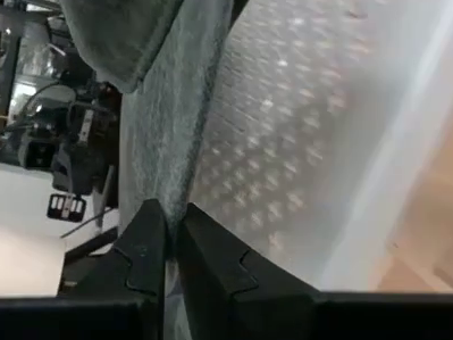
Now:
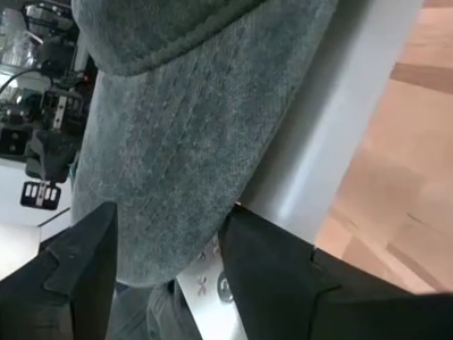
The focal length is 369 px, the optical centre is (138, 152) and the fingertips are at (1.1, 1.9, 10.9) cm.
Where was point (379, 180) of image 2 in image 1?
[430, 203]
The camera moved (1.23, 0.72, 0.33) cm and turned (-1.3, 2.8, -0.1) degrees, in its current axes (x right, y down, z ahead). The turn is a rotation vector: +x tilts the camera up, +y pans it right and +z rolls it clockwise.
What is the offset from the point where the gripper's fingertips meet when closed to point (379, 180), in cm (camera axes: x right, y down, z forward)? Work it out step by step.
Match in image 1: (430, 203)
Lens distortion: small, but there's too little parallax to triangulate reliably
Estimated depth ≈ 22.6 cm
Right of the camera = (x − centre x) × depth ÷ focal length = (379 − 138) × 22.6 ÷ 369 = 14.8 cm
Down from the camera = (y − centre y) × depth ÷ focal length = (180 − 152) × 22.6 ÷ 369 = 1.7 cm
Offset = (right, down, depth) − fingertips = (14.8, 1.7, 22.6) − (1.1, 1.9, 10.9) = (13.7, -0.2, 11.7) cm
If I closed now, would that point be between the fingertips? no
